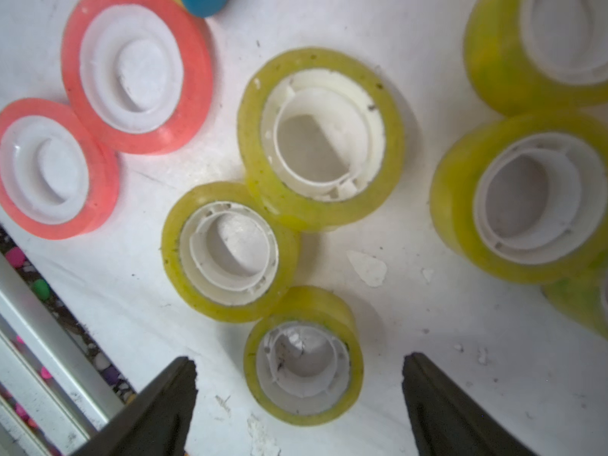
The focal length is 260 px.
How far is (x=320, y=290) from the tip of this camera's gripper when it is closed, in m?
0.03

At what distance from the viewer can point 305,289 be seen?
105 mm

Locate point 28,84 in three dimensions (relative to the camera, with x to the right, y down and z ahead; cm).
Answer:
(-11.4, -5.5, 10.0)

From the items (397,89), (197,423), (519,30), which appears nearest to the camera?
(519,30)

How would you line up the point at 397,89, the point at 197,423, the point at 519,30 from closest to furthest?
the point at 519,30, the point at 397,89, the point at 197,423

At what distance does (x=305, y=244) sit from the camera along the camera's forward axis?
0.341ft

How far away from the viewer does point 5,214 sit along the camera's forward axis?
0.11m

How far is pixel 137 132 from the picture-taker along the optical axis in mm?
93

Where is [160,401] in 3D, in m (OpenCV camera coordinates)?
(-0.041, 0.046, 0.073)

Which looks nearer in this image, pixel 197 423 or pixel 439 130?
pixel 439 130

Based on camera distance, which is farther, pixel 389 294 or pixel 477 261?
pixel 389 294

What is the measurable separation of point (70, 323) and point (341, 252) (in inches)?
6.26

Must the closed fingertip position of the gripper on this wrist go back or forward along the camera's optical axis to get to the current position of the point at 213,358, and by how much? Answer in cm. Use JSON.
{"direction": "forward", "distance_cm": 2.2}

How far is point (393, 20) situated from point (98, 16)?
0.336ft

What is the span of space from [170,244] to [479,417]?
101 mm

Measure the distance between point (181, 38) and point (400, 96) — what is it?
78 millimetres

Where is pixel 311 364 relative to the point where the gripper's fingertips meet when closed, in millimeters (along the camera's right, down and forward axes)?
(5, 8, 18)

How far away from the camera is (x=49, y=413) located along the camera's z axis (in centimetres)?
13.6

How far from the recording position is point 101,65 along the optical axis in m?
0.09

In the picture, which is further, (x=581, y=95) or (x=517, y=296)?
(x=517, y=296)

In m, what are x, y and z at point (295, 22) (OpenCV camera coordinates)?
(-0.003, -0.067, 0.088)

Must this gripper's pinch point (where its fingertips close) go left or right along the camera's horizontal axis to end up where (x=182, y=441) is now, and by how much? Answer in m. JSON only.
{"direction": "left", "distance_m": 0.039}

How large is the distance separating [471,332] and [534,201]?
51mm

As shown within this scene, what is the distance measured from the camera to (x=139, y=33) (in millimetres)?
90

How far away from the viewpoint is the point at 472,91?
88mm

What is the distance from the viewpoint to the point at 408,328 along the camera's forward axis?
107 mm

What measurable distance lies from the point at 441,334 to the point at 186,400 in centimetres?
10.0
